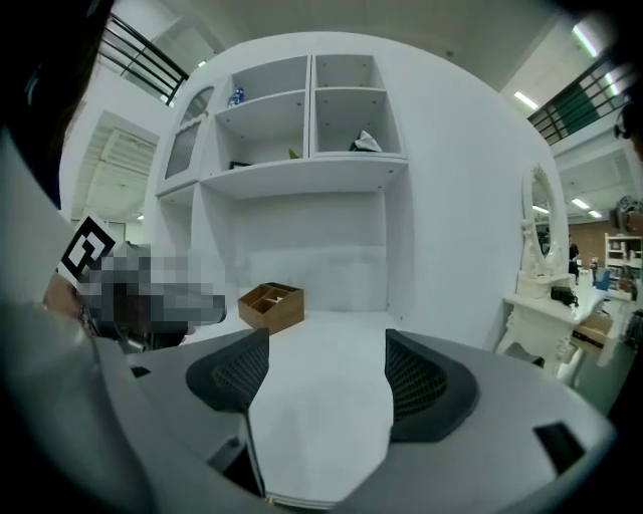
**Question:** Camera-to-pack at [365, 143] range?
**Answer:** 36.1 cm

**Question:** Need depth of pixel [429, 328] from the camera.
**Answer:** 30.8 cm

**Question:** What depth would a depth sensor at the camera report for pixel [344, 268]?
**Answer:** 60.4 cm

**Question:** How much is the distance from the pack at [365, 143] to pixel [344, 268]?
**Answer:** 44.3 cm

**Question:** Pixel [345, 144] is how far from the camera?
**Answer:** 60.5 cm

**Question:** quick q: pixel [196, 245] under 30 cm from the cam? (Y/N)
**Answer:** N

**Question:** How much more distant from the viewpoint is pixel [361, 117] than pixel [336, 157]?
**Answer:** 12.1 cm

